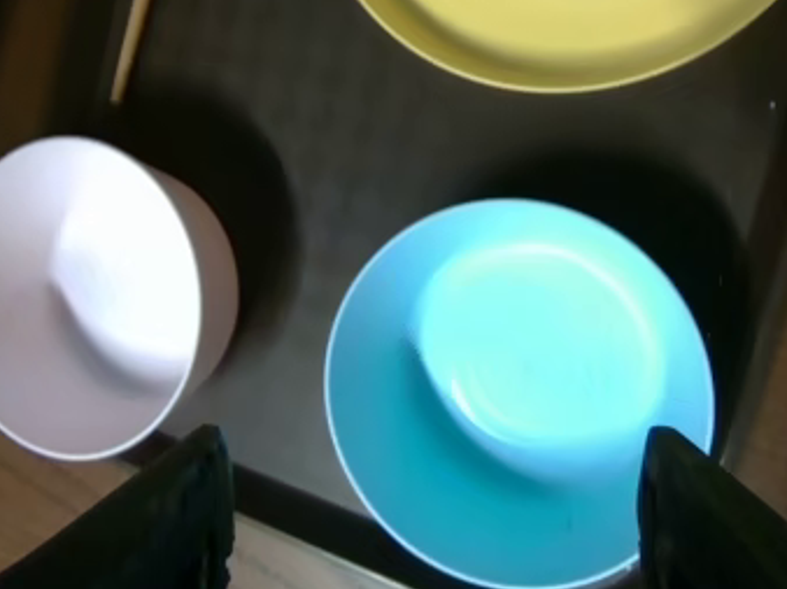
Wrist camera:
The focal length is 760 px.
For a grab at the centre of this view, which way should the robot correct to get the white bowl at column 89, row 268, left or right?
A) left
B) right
A
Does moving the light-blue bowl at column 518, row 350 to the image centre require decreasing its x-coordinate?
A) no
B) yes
B
